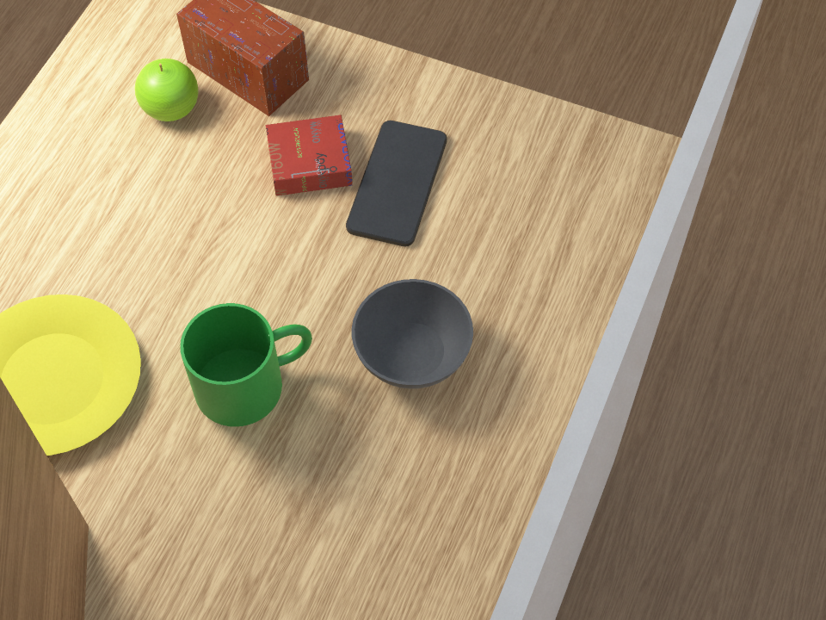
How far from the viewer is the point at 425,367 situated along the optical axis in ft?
4.125

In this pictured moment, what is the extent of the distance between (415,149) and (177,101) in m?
0.257

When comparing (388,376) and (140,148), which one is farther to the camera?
(140,148)

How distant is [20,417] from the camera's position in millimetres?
974

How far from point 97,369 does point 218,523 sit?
7.94 inches

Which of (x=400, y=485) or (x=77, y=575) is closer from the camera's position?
(x=77, y=575)

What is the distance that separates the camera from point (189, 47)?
4.688ft

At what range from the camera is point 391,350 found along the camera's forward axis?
1.267 m

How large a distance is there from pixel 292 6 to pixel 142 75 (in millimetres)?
1320

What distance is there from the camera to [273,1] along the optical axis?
2651mm

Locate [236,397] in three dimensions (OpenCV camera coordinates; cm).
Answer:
(-16.1, 7.9, 117.8)

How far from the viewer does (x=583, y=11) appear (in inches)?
103.73

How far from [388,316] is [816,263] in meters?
1.292

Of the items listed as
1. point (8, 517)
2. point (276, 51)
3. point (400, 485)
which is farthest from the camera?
point (276, 51)

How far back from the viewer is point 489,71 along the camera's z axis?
100.55 inches

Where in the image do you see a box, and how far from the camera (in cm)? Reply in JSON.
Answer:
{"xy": [309, 155], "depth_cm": 135.9}

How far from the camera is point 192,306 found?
1.298 meters

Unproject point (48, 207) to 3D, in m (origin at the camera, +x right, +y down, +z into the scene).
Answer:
(-0.382, -0.107, 1.359)

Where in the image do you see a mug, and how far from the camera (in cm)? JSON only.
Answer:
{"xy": [234, 356], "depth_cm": 126.4}
